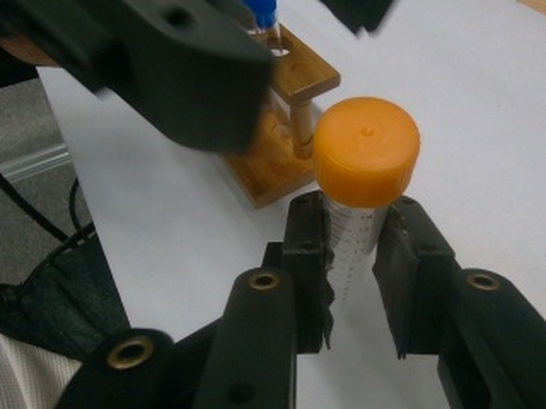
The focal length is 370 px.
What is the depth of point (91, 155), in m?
0.291
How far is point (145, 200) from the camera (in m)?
0.266
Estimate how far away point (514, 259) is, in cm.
24.0
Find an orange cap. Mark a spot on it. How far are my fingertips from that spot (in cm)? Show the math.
Where the fingertips would meet: at (344, 225), depth ≈ 11.2 cm
Orange cap: at (367, 142), depth ≈ 5.7 cm
Ahead = object depth - fingertip depth = 5.7 - 11.2 = -5.5 cm
Right of the fingertips ≈ -0.1 cm
Down from the fingertips ≈ -1.6 cm
Distance = √(ahead² + right² + down²) = √((-5.5)² + (-0.1)² + (-1.6)²) = 5.7 cm
